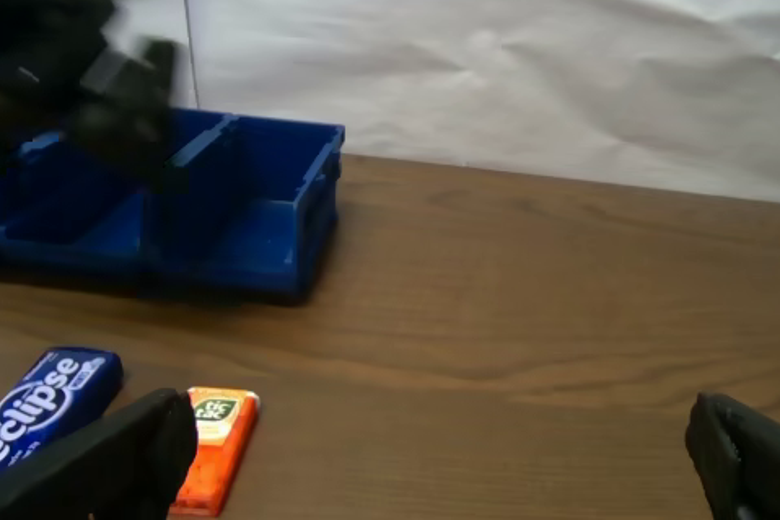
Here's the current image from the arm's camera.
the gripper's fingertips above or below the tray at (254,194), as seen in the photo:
Below.
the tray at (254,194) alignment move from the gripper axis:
Left: 18.2 cm; down: 12.7 cm.
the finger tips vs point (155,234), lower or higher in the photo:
Lower.
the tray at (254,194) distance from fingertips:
42.8 cm.
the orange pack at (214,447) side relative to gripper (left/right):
Left.
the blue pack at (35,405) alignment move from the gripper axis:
Left: 19.8 cm; down: 11.8 cm.
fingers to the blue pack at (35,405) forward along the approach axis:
10.6 cm.
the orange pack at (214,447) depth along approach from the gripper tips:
9.9 cm.
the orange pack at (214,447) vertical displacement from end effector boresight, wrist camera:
Down: 13.7 cm.
